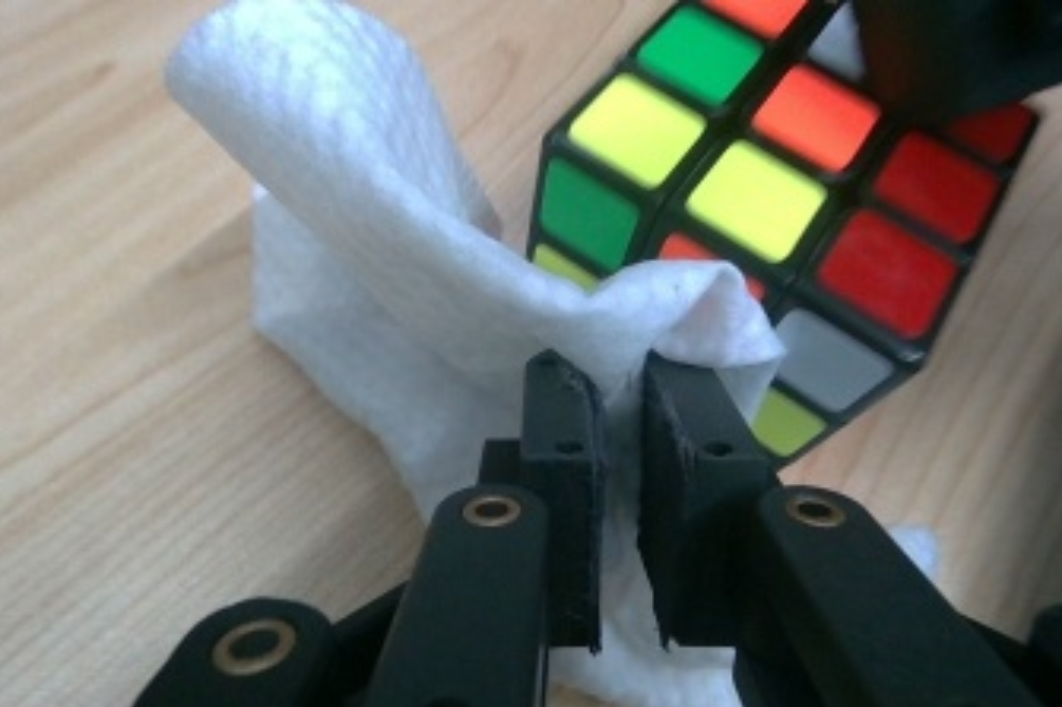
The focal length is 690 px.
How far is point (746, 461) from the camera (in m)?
0.063
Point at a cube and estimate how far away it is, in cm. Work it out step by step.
Location: (762, 188)
Edges: (626, 57), (945, 317)
Apparent size = √((945 - 626)² + (317 - 57)²) = 412 px
Physical size ≈ 5.5 cm
Distance = focal length × physical size / apparent size = 690 × 5.5 / 412 = 9.2 cm
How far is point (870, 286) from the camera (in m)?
0.085
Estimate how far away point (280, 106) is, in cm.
7.0
